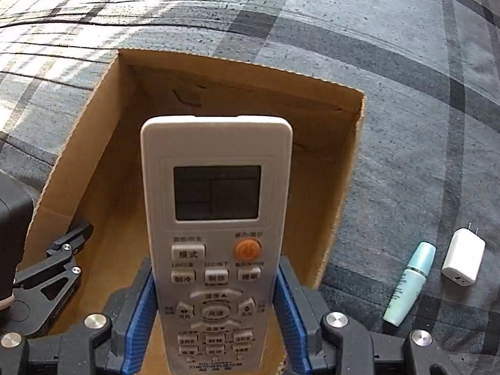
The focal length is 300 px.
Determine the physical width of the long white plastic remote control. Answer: Around 4.4 cm
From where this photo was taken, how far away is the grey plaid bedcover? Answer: Around 27.6 cm
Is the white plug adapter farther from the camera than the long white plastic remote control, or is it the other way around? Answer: The white plug adapter
